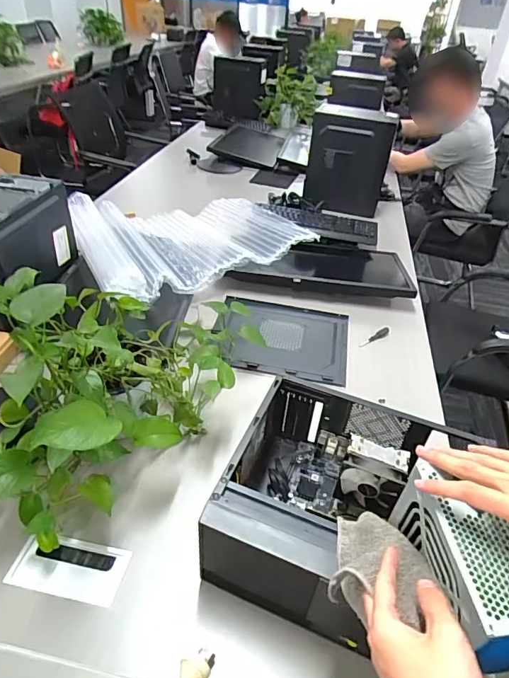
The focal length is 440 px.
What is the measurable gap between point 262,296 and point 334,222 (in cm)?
49.1

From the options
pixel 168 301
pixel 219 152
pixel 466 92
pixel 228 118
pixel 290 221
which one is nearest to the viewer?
pixel 168 301

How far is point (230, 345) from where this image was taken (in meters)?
1.042

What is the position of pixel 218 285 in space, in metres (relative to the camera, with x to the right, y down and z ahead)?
(-0.101, -0.150, 1.225)

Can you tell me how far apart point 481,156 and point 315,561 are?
84.73 inches

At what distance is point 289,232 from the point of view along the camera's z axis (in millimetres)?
1405

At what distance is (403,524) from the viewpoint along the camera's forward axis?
1.557ft

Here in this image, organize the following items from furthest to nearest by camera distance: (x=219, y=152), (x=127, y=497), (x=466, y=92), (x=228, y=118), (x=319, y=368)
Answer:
(x=228, y=118)
(x=466, y=92)
(x=219, y=152)
(x=319, y=368)
(x=127, y=497)

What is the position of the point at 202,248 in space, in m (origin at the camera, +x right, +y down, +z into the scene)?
(-0.159, -0.278, 1.348)

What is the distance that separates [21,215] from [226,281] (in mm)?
520

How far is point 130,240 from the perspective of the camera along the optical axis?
50.62 inches

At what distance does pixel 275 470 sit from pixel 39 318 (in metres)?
0.440

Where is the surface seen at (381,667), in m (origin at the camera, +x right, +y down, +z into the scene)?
(0.092, 0.237, 0.313)

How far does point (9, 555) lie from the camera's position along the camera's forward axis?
647 mm

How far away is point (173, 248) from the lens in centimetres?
133.5

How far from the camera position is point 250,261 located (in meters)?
1.249

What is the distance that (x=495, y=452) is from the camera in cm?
42.6

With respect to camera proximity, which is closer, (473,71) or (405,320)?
(405,320)

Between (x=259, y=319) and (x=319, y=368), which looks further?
(x=259, y=319)

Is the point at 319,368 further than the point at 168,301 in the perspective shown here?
No

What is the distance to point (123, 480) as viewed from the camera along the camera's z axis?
77.6cm

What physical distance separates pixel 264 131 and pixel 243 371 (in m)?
1.957

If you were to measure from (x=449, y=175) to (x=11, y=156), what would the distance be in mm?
2352
